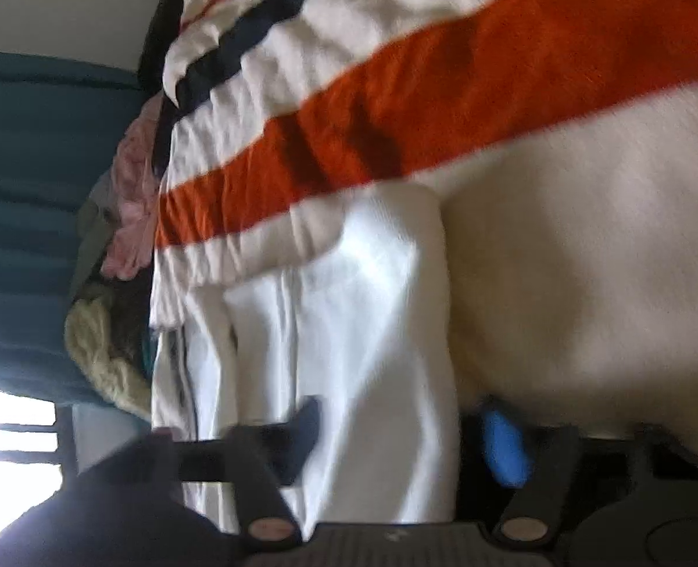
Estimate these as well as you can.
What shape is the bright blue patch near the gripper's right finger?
Roughly an elongated oval
What depth would a depth sensor at the camera report for pixel (682, 226), in centimetres?
approx. 9.2 cm
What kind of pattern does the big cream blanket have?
It has bold stripes, including a wide orange-red one and a dark navy one.
Is the separation between the cream bed cover at (654, 262) and the camera under 4 cm?
no
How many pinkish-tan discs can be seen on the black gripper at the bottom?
Two
